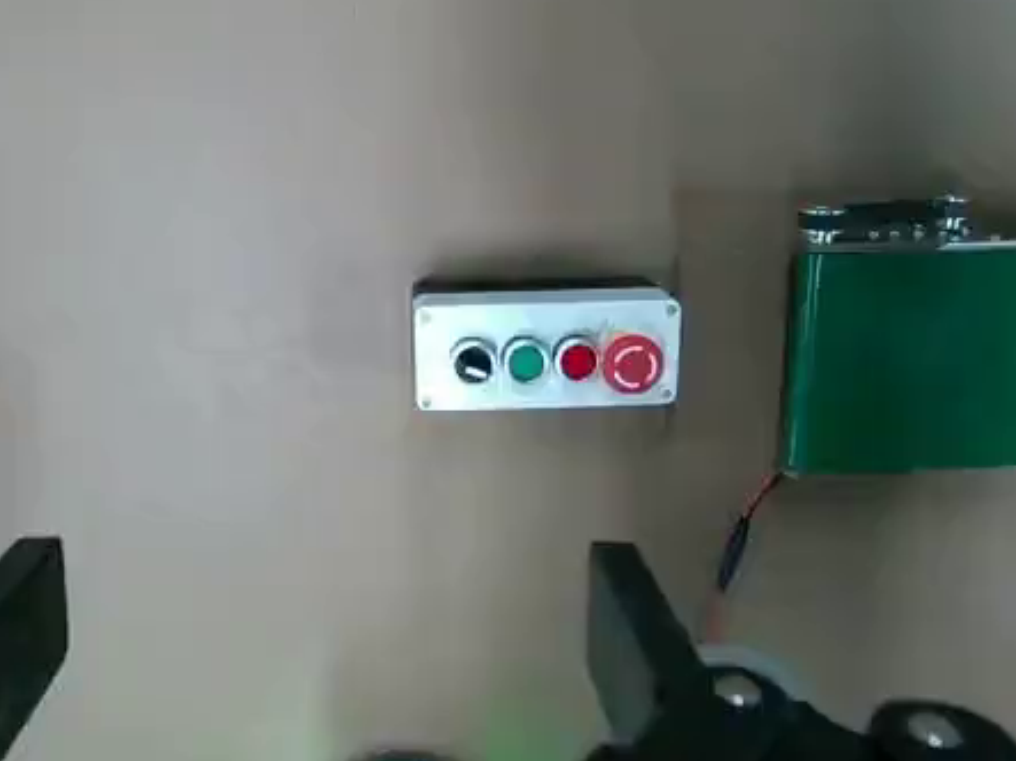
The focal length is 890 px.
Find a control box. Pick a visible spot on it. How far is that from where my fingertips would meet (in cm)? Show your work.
Where the fingertips would meet: at (332, 555), depth ≈ 15.6 cm
Control box: at (510, 347), depth ≈ 56.7 cm
Forward = object depth - fingertip depth = 56.7 - 15.6 = 41.1 cm
Right of the fingertips ≈ 9.1 cm
Down from the fingertips ≈ 0.0 cm
Straight-line distance = √(forward² + right² + down²) = √(41.1² + 9.1² + 0.0²) = 42.1 cm
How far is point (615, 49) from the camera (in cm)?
59.6
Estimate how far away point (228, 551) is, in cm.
67.9
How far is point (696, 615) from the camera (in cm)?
69.1
